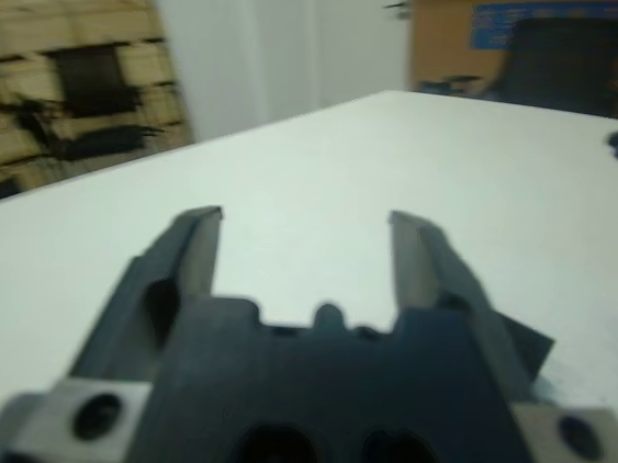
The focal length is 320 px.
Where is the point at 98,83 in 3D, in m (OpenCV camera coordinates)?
(-1.333, -0.934, 2.054)

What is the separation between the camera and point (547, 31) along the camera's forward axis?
1227mm

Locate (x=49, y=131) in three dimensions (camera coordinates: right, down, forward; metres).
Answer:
(-1.523, -0.591, 1.891)

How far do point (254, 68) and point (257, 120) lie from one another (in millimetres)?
399

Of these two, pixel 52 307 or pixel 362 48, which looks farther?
pixel 362 48

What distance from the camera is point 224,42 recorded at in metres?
2.512

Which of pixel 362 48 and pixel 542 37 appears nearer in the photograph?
pixel 542 37

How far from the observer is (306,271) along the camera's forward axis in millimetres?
272

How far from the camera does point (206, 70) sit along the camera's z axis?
2.540 metres

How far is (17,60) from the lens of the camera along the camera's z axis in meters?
2.041

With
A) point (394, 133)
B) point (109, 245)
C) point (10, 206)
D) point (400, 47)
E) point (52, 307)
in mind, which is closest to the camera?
point (52, 307)

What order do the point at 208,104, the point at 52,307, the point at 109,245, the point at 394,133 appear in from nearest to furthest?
the point at 52,307 < the point at 109,245 < the point at 394,133 < the point at 208,104

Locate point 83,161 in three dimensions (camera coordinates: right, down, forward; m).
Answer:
(-1.525, -0.473, 2.190)

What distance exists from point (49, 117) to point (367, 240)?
2348 millimetres

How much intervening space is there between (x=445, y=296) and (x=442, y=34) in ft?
7.800

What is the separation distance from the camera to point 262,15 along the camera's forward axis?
8.376 ft

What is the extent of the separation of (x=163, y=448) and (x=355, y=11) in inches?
114.15

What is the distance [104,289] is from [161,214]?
127 millimetres

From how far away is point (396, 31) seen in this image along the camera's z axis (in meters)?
2.226

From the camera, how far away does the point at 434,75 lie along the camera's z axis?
2123 mm

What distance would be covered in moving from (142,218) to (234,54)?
103.36 inches

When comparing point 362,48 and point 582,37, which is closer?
point 582,37

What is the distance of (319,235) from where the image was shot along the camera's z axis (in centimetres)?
31.7
